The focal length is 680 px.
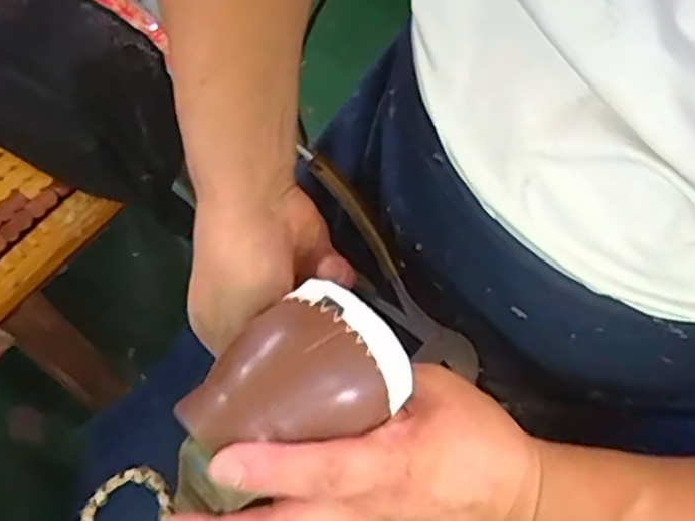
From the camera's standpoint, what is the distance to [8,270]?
56.7 cm

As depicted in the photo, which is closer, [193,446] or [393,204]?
[193,446]

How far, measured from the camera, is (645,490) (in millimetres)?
306

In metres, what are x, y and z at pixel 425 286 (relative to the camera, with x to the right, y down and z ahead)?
(0.052, 0.017, 0.449)

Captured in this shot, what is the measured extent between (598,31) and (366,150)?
0.22 m

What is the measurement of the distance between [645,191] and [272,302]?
17.8 cm

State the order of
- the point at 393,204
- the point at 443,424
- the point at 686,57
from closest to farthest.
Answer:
the point at 686,57 < the point at 443,424 < the point at 393,204

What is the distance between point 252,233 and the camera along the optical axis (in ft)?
1.08

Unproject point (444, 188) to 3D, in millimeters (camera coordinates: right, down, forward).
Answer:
(52, -39, 366)

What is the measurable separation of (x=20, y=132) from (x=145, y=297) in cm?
55.6

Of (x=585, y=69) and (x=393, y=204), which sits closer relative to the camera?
(x=585, y=69)

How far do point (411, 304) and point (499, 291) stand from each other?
0.277 feet

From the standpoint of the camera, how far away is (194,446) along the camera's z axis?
0.28 m

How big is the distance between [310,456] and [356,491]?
2.8 centimetres

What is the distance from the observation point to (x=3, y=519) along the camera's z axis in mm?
949

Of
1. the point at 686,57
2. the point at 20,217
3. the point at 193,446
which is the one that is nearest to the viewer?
the point at 686,57

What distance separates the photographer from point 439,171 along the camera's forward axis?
363 millimetres

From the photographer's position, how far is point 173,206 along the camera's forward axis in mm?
600

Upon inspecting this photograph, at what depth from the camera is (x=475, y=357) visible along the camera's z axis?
0.44 m

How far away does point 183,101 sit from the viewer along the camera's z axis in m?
0.33

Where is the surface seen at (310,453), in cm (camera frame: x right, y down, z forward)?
(-1.4, 7.5, 26.4)

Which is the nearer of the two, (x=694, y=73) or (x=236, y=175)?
(x=694, y=73)

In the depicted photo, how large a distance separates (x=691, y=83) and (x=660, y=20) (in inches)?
1.02
